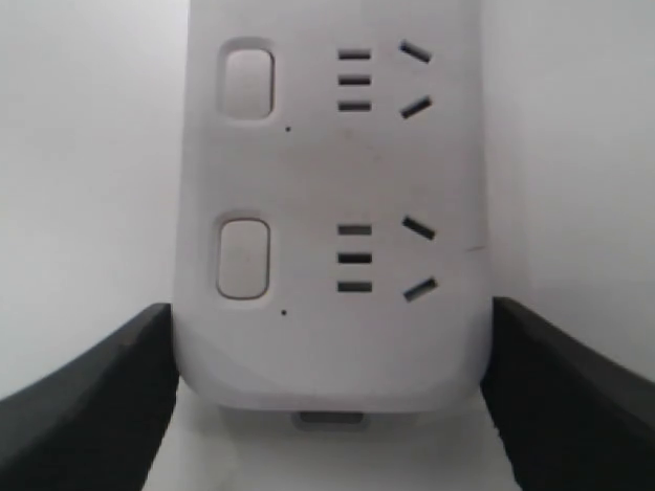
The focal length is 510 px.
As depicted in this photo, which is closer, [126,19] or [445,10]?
[445,10]

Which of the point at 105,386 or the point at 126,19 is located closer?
the point at 105,386

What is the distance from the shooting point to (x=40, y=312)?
5.52 inches

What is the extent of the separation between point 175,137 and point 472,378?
10.1 centimetres

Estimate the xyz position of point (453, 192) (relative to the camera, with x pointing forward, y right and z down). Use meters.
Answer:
(0.113, 0.028, -0.012)

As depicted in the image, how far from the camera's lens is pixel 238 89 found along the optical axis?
118 mm

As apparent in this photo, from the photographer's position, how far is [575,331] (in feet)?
0.452

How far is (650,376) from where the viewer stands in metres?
0.136

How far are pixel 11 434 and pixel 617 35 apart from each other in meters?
0.172

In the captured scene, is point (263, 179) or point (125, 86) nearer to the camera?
point (263, 179)

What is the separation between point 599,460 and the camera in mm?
64

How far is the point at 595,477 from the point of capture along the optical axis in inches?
2.57

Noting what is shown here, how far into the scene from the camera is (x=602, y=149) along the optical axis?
0.144 m

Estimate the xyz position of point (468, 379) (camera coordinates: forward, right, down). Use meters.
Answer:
(0.109, 0.029, 0.028)

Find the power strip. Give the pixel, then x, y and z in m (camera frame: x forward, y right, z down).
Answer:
(327, 182), at (0.114, 0.000, -0.014)

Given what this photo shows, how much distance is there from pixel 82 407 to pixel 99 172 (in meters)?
0.086

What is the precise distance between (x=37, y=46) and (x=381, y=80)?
0.105 meters

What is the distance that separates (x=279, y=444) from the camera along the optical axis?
13.5 cm
